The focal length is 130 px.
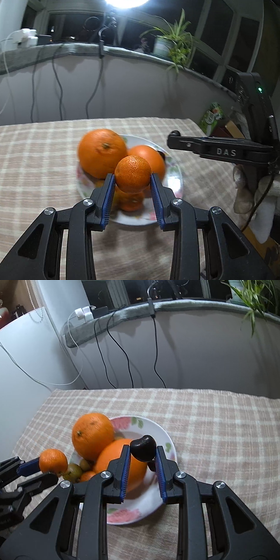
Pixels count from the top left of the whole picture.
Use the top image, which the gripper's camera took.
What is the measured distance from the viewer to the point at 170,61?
509 mm

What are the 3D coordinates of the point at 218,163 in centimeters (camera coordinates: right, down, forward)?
(24.2, 6.9, 35.1)

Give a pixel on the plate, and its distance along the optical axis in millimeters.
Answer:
(175, 183), 219 millimeters

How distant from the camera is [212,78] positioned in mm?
1655

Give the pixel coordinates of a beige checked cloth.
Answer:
[16,161]

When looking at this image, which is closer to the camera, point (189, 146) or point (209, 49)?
point (189, 146)

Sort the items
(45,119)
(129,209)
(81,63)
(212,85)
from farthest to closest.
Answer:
(212,85) → (45,119) → (81,63) → (129,209)

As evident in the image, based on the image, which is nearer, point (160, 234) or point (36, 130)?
point (160, 234)

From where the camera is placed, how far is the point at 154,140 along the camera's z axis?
1.143 ft

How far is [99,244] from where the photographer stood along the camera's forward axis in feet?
0.42

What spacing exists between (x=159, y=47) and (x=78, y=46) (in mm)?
375

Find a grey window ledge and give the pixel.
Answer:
(49, 53)

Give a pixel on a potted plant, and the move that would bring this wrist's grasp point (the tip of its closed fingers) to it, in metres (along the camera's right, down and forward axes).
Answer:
(169, 43), offset (0.150, -0.480, 0.348)

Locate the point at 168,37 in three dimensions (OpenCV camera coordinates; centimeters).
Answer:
(13.3, -45.4, 45.0)

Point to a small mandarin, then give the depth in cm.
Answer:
(133, 174), 10.9 cm

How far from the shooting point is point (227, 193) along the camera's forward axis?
0.26 meters

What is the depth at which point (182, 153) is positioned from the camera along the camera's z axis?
1.109 feet

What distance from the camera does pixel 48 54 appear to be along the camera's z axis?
28.9cm

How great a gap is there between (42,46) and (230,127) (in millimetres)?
1027

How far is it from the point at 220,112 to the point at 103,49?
2.547ft

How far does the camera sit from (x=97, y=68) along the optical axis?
1.356 feet

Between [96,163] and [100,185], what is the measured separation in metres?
0.03
